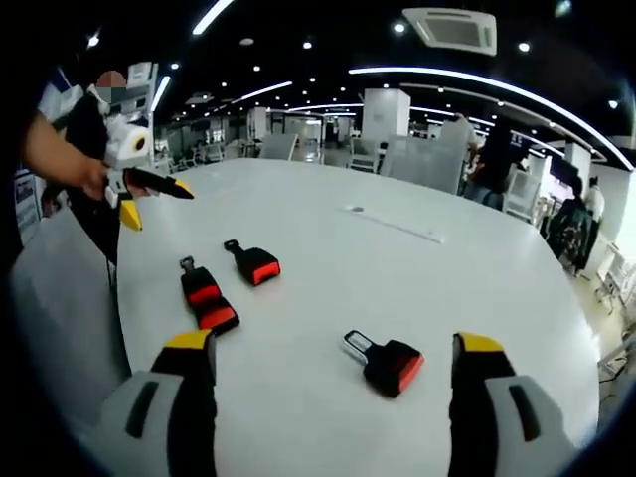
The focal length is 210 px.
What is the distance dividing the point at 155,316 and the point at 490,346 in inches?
13.99

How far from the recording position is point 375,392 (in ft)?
0.537

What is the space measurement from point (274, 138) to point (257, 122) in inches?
207.22

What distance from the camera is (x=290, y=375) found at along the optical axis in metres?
0.179

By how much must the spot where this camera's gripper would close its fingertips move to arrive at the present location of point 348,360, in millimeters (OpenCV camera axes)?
(20, 62, 73)

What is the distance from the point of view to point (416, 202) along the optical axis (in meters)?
0.710

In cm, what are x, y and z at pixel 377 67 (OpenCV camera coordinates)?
(113.6, -392.3, 331.5)

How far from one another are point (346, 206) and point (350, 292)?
0.368 meters

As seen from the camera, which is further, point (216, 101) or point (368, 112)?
point (216, 101)

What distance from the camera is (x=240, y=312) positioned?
0.811 ft

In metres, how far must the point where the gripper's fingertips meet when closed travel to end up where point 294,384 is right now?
0.094

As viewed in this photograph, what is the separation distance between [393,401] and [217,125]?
24.248ft

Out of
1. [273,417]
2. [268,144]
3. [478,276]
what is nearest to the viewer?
[273,417]

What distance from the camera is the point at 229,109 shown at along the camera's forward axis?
525.0cm

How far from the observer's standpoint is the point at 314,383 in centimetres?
17.3

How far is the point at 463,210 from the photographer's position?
71.1 cm

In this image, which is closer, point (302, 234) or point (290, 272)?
point (290, 272)

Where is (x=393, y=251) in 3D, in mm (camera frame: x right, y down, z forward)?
(133, 16, 400)

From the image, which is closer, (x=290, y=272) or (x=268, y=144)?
(x=290, y=272)

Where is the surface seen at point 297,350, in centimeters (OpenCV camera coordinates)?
(-3.1, 11.6, 20.7)

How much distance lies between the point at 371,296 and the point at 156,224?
0.613 meters

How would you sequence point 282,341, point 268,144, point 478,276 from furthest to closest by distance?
point 268,144 > point 478,276 > point 282,341

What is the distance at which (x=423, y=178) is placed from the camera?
3.182ft

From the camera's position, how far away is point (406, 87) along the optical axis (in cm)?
414.5

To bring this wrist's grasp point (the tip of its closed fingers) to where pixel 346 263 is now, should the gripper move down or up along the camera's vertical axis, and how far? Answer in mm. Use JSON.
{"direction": "up", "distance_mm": 27}

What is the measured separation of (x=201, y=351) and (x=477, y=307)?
0.354m

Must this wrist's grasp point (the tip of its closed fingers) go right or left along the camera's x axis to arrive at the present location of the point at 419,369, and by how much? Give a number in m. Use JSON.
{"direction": "right", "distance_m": 0.099}
